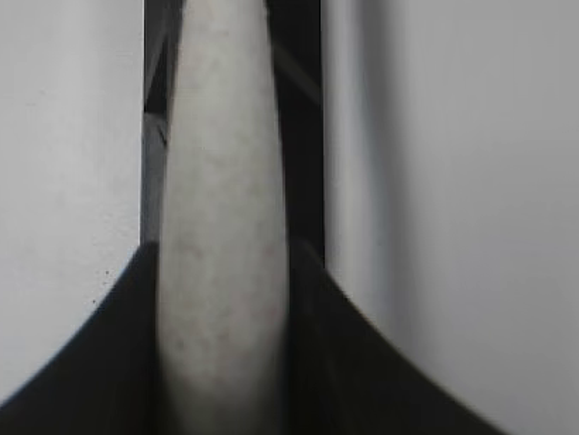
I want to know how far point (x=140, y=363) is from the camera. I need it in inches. 3.3 inches
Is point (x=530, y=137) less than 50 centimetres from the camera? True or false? true
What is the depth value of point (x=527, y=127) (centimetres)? 29.9 centimetres
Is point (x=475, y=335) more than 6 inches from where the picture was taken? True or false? true
